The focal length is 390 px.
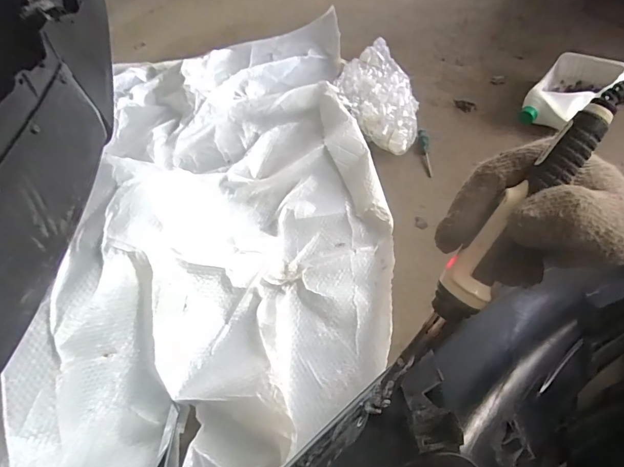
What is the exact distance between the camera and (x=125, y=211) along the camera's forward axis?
3.061 ft

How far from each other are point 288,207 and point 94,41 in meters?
0.626

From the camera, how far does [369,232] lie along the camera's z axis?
3.342ft

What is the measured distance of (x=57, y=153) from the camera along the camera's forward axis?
0.907m

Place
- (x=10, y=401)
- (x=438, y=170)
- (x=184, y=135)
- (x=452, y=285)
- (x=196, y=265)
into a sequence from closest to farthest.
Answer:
(x=452, y=285), (x=10, y=401), (x=196, y=265), (x=438, y=170), (x=184, y=135)

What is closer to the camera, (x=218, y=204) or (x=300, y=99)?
(x=218, y=204)

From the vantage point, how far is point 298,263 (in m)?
1.001

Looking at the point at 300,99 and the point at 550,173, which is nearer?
the point at 550,173

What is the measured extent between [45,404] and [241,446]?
0.354 m

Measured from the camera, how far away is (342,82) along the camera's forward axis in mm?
1432

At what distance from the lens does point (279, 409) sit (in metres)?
0.714

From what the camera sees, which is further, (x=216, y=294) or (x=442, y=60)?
(x=442, y=60)

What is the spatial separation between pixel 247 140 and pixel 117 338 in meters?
0.787

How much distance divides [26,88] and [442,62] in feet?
4.287

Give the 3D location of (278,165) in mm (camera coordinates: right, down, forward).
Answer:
(-99, -210, 1264)

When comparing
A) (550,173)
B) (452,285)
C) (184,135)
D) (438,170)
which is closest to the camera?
(550,173)

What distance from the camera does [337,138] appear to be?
121.2 cm

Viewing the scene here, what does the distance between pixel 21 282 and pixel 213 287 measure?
1.106ft

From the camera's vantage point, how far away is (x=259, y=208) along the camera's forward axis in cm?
118.5

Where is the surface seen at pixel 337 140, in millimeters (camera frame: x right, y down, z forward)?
(81, -280, 1208)

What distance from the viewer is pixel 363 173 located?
1142 millimetres

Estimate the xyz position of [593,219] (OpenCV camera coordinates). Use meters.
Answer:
(0.137, -0.007, 0.178)

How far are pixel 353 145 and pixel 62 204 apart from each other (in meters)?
0.732
